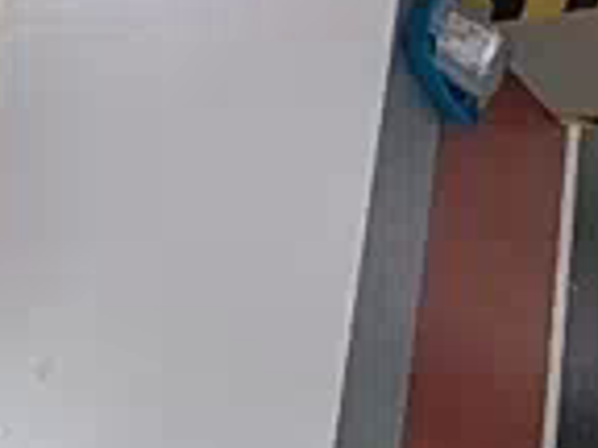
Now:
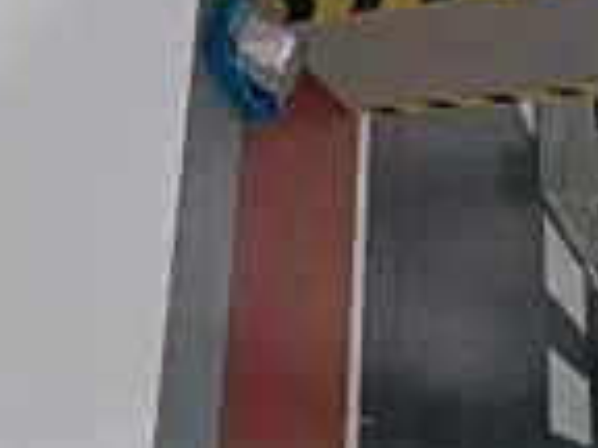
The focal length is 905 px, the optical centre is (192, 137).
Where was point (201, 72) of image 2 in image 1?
[398, 69]
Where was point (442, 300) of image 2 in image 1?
out of view
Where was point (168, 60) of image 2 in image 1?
out of view
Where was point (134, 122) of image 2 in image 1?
[328, 60]
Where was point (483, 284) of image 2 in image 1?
out of view
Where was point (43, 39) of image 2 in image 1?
out of view
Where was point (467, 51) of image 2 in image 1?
out of view
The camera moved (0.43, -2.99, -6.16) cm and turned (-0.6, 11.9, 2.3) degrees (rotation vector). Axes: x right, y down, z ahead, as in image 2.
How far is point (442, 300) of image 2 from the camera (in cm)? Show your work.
Same point in image 1: out of view, so can't triangulate
Estimated depth ≈ 395.1 cm
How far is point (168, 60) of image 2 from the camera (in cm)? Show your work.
Same point in image 1: out of view, so can't triangulate
Estimated depth ≈ 48.3 cm
